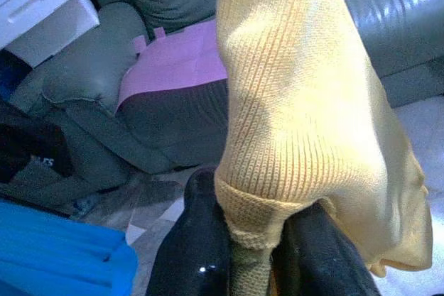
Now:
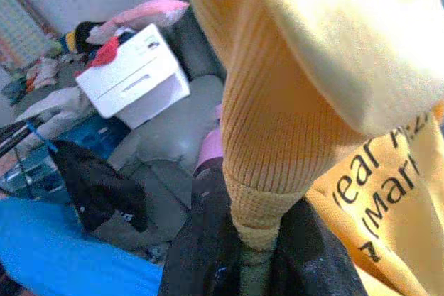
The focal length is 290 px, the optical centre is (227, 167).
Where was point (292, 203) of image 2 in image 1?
on the gripper
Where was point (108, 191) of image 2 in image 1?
[14, 138]
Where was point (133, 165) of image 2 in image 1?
[43, 108]
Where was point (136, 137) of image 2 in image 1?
[40, 76]
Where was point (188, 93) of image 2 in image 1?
[97, 23]
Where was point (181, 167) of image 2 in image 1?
[101, 107]
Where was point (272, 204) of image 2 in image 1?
moved
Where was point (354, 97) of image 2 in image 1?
moved
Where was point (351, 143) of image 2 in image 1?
moved
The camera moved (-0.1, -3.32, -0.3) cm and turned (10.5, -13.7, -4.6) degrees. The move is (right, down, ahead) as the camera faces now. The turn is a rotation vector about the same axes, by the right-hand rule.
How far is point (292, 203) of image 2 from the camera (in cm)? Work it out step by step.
Same point in image 1: it moves with the camera, so can't triangulate
Depth by eye ~ 6.2 cm
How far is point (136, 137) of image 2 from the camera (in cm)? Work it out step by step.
Same point in image 1: (40, 76)
Lens distortion: small
With the camera's turn undone = (40, 76) rotated by (-10.5, 13.7, 4.6) degrees = (136, 129)
Parallax in y = 129 - 137 = -8 px, too small to triangulate
Depth by eye ~ 107.1 cm
